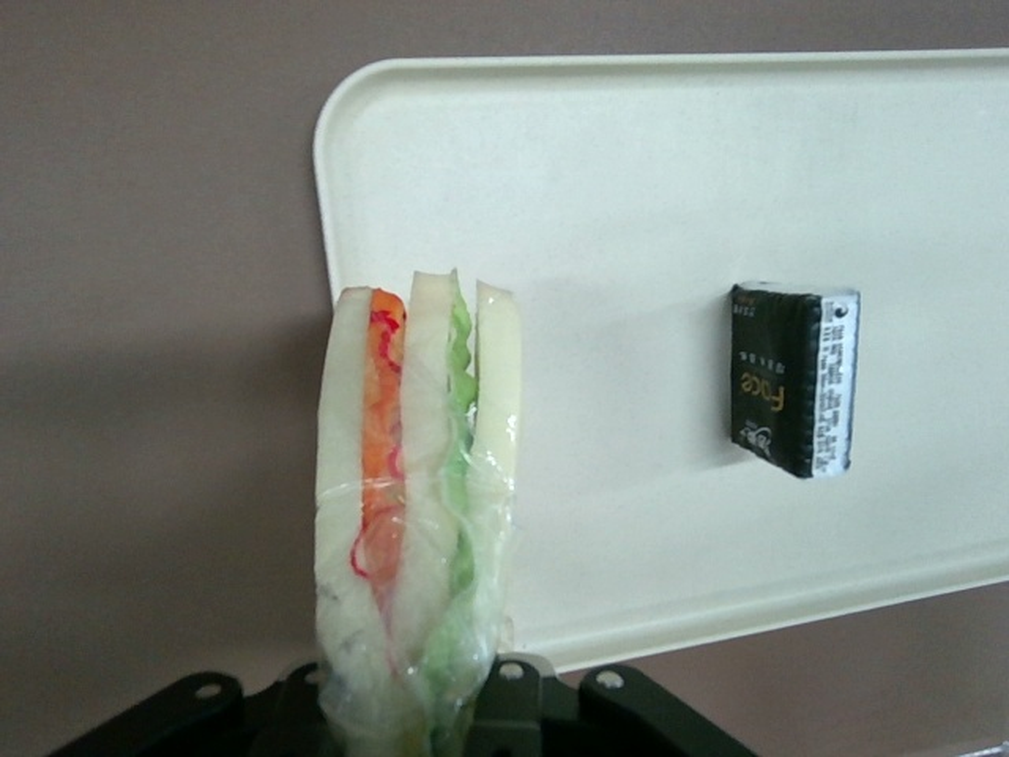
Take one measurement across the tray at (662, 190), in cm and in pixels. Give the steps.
Actual size ≈ 27.1 cm
Opposite edges: (660, 56), (670, 649)
Size in the image = sqrt((670 - 660)^2 + (649 - 56)^2) = 593 px
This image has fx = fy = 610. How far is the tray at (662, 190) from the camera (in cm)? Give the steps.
Distance from the camera = focal length * actual size / size in the image = 610 * 27.1 / 593 = 27.9 cm
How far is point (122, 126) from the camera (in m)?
0.219
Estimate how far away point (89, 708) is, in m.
0.260
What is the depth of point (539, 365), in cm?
26.6
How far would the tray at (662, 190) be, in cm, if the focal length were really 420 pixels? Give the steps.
Distance from the camera = focal length * actual size / size in the image = 420 * 27.1 / 593 = 19.2 cm
